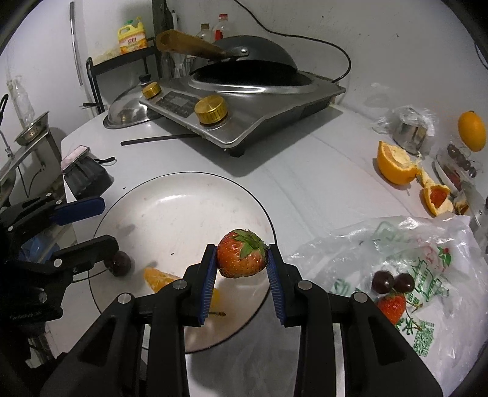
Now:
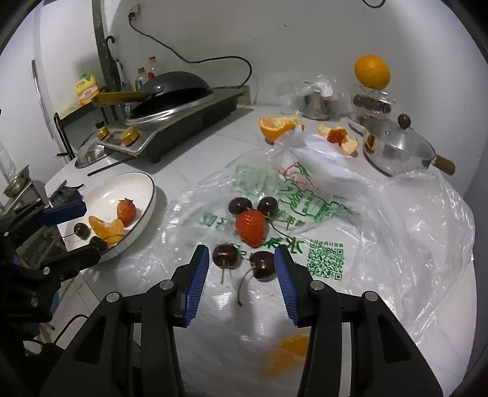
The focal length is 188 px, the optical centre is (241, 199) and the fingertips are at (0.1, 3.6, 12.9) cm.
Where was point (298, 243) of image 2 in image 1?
[412, 324]
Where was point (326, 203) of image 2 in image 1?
[433, 279]
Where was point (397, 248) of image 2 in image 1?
out of view
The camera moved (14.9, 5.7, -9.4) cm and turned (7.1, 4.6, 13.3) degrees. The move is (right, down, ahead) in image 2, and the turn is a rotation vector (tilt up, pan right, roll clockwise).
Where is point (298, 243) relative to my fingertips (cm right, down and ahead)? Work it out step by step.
Same point in image 1: (412, 324)
Lens distortion: too large to triangulate
Estimated depth ≈ 20.0 cm
Right of the camera ≈ 6.4 cm
Down from the camera ≈ 4.9 cm
From the fingertips = (right, down, depth) − fingertips = (6.4, 4.9, 20.0) − (0.1, 3.6, 12.9) = (6.3, 1.3, 7.1) cm
Would the fingertips close on that exact spot? no
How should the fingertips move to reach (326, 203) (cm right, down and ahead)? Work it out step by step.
Same point in image 1: (433, 279)
Lens distortion: too large to triangulate
Estimated depth ≈ 23.1 cm
Right of the camera ≈ 11.2 cm
Down from the camera ≈ 0.5 cm
From the fingertips = (right, down, depth) − fingertips = (11.2, 0.5, 23.1) − (0.1, 3.6, 12.9) = (11.1, -3.1, 10.2) cm
Would the fingertips close on that exact spot? no
